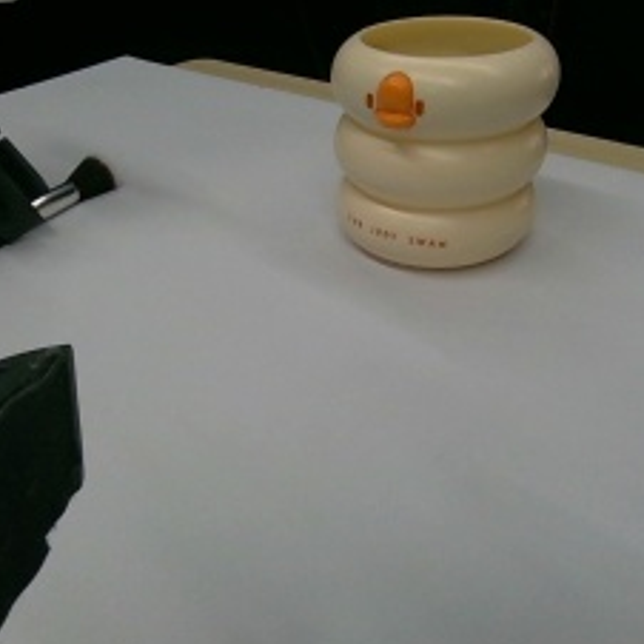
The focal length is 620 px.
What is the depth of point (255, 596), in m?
0.18
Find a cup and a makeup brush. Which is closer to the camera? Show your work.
Cup: at (443, 78), depth ≈ 24.7 cm
Makeup brush: at (89, 183), depth ≈ 39.1 cm
Depths: 24.7 < 39.1
Answer: cup
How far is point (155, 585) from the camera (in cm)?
18.2
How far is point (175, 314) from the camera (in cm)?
28.8
